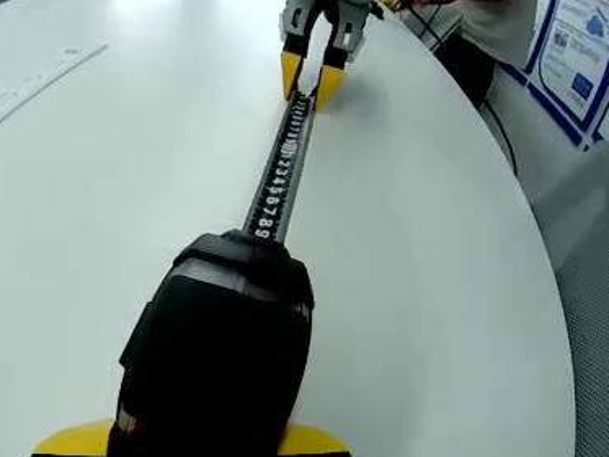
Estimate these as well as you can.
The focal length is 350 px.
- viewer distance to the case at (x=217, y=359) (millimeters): 71
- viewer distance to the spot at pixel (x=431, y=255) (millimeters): 244
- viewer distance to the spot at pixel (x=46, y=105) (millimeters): 242
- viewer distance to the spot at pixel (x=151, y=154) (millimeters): 229
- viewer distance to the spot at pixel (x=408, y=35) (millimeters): 873
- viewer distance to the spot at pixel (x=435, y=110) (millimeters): 457
